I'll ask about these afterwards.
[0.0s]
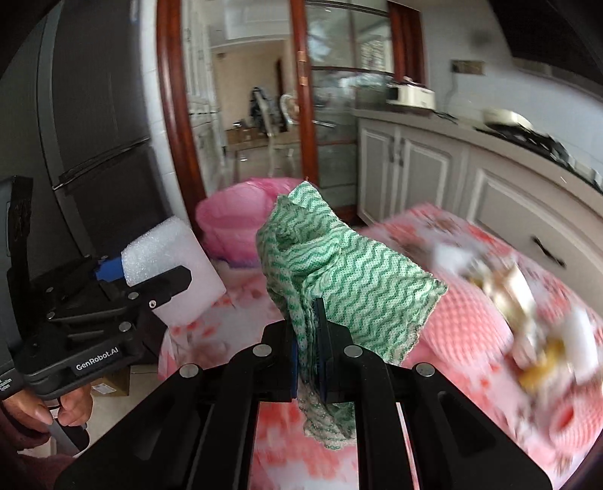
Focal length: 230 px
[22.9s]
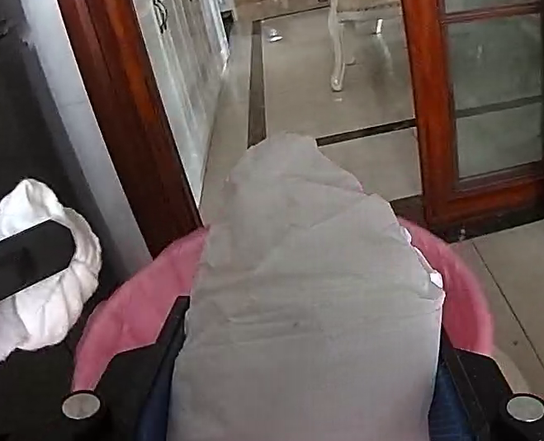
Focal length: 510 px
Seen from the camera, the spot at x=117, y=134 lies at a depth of 44in.
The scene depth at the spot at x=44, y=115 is 39in.
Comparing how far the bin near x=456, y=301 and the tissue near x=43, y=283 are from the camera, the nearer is the tissue.
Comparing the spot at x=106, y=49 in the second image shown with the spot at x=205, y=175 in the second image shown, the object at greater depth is the spot at x=205, y=175 in the second image shown.
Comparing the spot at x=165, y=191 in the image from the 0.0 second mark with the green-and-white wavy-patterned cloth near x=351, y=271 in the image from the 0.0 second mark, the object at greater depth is the spot at x=165, y=191 in the image from the 0.0 second mark.
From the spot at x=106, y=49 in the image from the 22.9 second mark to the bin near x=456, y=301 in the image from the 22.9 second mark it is 39in.
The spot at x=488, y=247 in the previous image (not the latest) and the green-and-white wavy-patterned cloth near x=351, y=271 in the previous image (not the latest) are 16in apart.
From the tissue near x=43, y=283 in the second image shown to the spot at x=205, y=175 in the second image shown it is 71in.
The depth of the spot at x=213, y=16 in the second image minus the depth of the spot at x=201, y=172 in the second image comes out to 43in.
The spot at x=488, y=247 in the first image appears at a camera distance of 14in.
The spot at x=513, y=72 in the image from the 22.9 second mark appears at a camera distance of 47in.
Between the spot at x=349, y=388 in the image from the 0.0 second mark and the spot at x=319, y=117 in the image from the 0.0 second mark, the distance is 57in.
